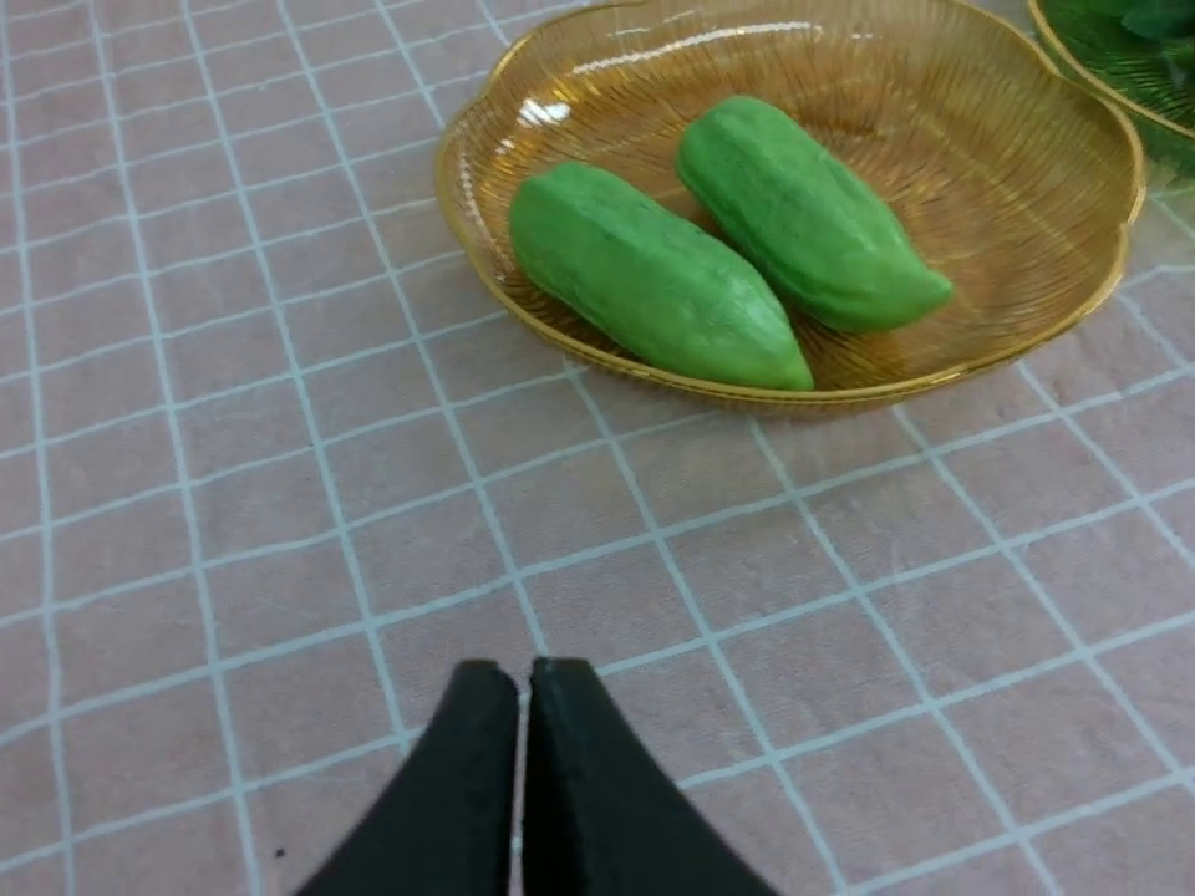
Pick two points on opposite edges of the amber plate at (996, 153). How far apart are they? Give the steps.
Actual size ≈ 24.2 cm
Opposite edges: (441, 207), (1139, 207)
Apparent size = 1139 - 441 = 698 px
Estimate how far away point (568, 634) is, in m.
0.334
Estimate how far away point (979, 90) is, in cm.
45.0
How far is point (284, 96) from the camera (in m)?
0.525
